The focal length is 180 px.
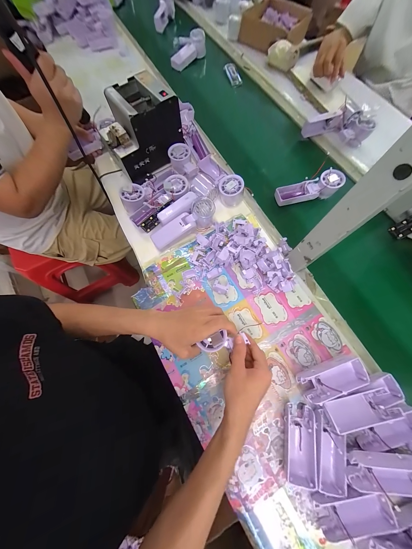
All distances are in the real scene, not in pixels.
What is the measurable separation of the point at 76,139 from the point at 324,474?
0.855 meters

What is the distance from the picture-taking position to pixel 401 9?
2.064 feet

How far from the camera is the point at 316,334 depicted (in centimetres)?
38.2

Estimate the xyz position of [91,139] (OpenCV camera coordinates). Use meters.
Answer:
(-0.343, -0.406, 0.552)

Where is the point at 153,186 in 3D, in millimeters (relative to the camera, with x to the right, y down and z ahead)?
(-140, -234, 488)

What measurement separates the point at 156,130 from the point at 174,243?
0.911ft

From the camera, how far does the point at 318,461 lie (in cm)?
30.1

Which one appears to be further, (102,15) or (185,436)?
(102,15)

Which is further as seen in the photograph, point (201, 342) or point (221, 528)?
point (221, 528)

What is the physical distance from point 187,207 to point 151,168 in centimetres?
18.4

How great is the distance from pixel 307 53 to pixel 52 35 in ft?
3.869

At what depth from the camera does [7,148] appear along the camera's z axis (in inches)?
18.37

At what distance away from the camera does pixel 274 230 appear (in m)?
0.483

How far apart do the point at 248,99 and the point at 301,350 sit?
915 mm

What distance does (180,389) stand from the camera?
0.365m

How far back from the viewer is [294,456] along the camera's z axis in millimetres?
320

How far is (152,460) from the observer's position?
1.324ft

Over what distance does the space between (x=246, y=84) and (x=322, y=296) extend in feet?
2.634

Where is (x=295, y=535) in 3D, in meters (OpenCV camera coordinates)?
(0.139, 0.409, 0.287)

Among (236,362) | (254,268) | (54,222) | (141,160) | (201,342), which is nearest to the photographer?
(236,362)

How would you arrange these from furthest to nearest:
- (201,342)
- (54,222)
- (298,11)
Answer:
(298,11) → (54,222) → (201,342)

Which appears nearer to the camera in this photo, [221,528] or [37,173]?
[221,528]

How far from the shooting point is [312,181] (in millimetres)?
481
